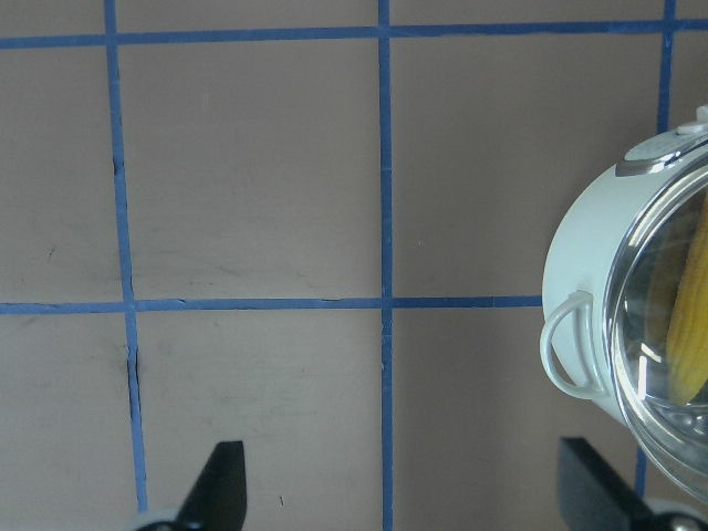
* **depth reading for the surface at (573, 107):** 44.6 centimeters
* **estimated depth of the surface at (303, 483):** 49.4 centimeters
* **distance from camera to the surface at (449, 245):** 46.3 centimeters
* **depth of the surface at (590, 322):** 34.3 centimeters
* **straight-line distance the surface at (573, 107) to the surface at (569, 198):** 7.9 centimeters
